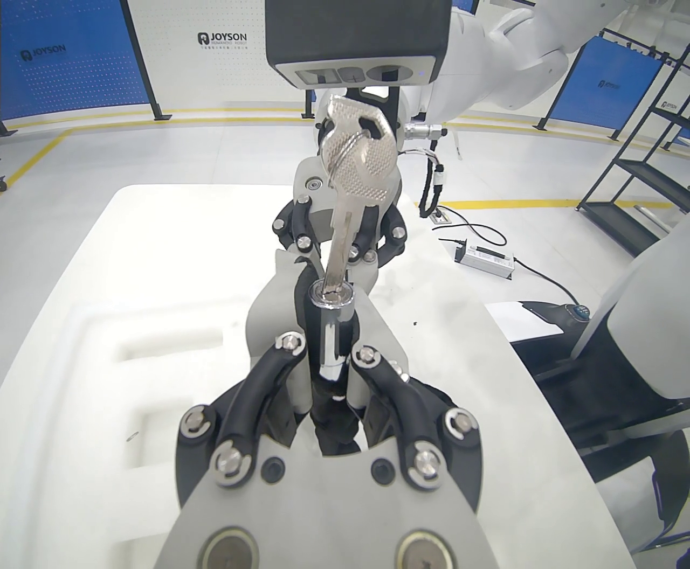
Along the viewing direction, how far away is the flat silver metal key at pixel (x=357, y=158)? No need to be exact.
8 centimeters

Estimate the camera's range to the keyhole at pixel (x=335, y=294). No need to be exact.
10 centimeters

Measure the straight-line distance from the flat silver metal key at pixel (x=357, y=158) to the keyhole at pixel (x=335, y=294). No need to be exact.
5 centimeters

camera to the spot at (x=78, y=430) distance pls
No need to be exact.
20 centimeters

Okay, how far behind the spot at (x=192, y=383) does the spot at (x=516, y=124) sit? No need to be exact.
282 centimeters

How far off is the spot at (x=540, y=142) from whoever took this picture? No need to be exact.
274 centimeters

